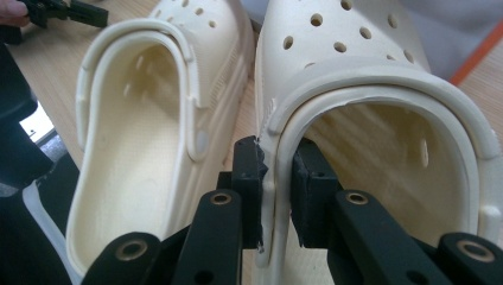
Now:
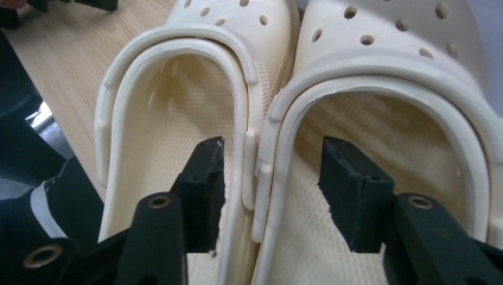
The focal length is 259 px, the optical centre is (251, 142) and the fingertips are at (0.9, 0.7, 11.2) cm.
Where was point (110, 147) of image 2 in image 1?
[89, 118]
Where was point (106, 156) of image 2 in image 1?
[85, 125]
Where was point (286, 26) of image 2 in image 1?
[233, 30]
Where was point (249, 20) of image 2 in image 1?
[201, 24]
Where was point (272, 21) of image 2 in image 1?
[219, 25]
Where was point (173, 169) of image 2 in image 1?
[143, 143]
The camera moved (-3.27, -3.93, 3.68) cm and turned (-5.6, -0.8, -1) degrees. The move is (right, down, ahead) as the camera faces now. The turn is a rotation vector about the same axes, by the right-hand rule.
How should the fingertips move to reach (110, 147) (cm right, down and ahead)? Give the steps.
Same point in image 1: (89, 118)
Lens distortion: small
With the camera's turn undone = (89, 118) rotated by (5.6, 0.8, 1) degrees = (92, 90)
Disparity in y = 90 − 147 = -57 px
Pixels from centre = 90 − 142 = -52 px
Depth = (focal length × move down − pixels from centre × move ahead) ÷ disparity = (259 × (-3.93) − (-52) × 3.68) ÷ (-57) = (-1017.87 − (-191.36)) ÷ (-57) = -826.51 ÷ (-57) = 14.5 cm
Right of the camera = (x − centre x) × depth ÷ focal length = (110 − 251) × 14.5 ÷ 259 = -7.9 cm
Down from the camera = (y − centre y) × depth ÷ focal length = (147 − 142) × 14.5 ÷ 259 = 0.3 cm
Offset = (right, down, depth) − fingertips = (-7.9, 0.3, 14.5) − (0.9, 0.7, 11.2) = (-8.8, -0.4, 3.3) cm
If I closed now, would that point be between the fingertips? no
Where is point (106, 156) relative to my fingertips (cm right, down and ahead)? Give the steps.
Same point in image 1: (85, 125)
Lens distortion: small
With the camera's turn undone = (85, 125) rotated by (5.6, 0.8, 1) degrees = (89, 97)
Disparity in y = 97 − 156 = -59 px
Pixels from centre = 97 − 142 = -45 px
Depth = (focal length × move down − pixels from centre × move ahead) ÷ disparity = (259 × (-3.93) − (-45) × 3.68) ÷ (-59) = (-1017.87 − (-165.6)) ÷ (-59) = -852.27 ÷ (-59) = 14.4 cm
Right of the camera = (x − centre x) × depth ÷ focal length = (106 − 251) × 14.4 ÷ 259 = -8.1 cm
Down from the camera = (y − centre y) × depth ÷ focal length = (156 − 142) × 14.4 ÷ 259 = 0.8 cm
Offset = (right, down, depth) − fingertips = (-8.1, 0.8, 14.4) − (0.9, 0.7, 11.2) = (-9.0, 0.1, 3.2) cm
If I closed now, would that point be between the fingertips? no
